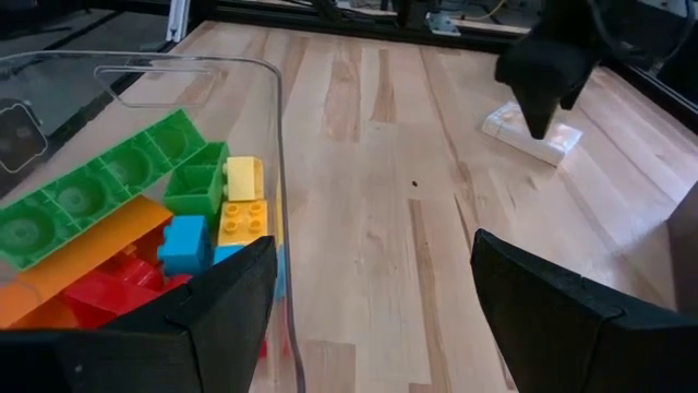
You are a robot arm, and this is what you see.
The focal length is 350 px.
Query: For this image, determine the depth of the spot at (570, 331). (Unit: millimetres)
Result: 65
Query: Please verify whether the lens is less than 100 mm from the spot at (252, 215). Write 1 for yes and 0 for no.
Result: 0
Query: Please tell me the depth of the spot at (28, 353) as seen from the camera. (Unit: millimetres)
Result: 34
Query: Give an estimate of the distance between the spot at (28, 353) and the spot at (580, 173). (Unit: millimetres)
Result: 440
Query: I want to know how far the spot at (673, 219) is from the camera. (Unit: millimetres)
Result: 318
